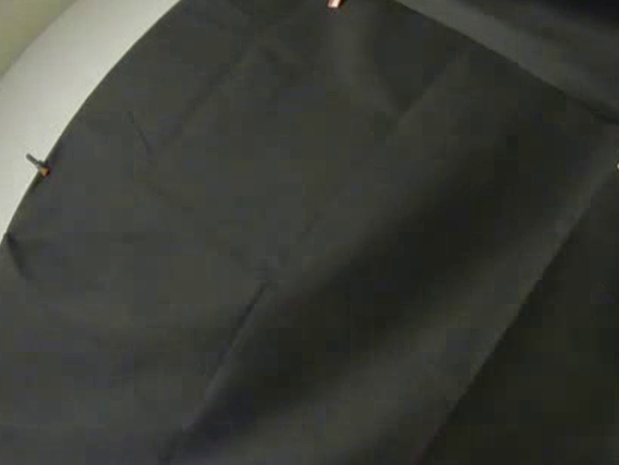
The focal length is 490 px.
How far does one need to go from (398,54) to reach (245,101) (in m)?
0.323

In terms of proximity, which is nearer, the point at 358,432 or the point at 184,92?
the point at 358,432

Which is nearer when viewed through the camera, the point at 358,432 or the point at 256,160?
the point at 358,432

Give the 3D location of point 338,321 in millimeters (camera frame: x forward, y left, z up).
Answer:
(823, -46, -168)

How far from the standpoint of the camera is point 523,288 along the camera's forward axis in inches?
29.34

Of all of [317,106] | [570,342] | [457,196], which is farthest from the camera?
[317,106]

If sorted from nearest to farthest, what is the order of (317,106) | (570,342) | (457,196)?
(570,342) < (457,196) < (317,106)

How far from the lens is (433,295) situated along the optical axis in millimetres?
788

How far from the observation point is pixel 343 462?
768 mm

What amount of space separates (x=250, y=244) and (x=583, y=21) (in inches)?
29.44

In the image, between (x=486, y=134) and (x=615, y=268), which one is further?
(x=486, y=134)

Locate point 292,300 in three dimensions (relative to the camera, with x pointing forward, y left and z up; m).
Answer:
(0.847, 0.033, -0.129)

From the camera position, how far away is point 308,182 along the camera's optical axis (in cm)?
90.4

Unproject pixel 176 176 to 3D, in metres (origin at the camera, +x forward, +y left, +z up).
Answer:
(0.990, 0.283, 0.130)

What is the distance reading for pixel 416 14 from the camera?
94.3 centimetres

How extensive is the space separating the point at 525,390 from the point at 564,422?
94 mm

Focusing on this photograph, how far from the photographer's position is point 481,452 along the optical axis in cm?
70.3

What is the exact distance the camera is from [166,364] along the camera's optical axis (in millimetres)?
899

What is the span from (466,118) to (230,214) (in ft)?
1.564

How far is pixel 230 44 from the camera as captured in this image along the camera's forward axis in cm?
105.3

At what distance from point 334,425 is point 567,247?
53.2 centimetres

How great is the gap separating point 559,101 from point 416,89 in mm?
272

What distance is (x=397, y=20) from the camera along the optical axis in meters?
0.951
